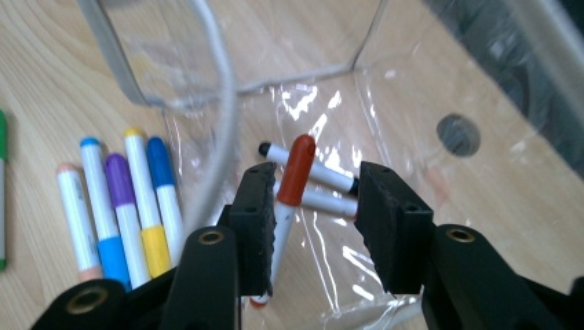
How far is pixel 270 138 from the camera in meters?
0.286

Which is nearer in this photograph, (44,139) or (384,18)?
(44,139)

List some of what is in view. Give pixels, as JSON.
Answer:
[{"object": "clear bag", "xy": [386, 103]}]

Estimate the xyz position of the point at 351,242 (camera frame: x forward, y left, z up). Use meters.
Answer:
(0.270, -0.054, -0.070)

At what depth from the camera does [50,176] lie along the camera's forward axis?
250mm

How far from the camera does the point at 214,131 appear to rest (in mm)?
280

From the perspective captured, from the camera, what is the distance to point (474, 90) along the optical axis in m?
0.337

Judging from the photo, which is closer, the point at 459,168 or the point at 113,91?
the point at 113,91

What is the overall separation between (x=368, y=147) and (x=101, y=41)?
0.763 feet

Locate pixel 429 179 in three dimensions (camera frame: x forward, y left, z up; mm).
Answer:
(299, -138, -14)

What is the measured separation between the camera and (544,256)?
293 millimetres

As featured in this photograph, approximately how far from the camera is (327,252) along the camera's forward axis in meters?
0.264

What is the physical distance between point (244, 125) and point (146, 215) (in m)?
0.115

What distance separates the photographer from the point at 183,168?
0.267 metres

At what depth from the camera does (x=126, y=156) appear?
10.34 inches

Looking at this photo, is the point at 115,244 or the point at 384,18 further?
the point at 384,18

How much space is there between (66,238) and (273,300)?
0.572 feet

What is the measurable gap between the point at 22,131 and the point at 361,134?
1.003 feet
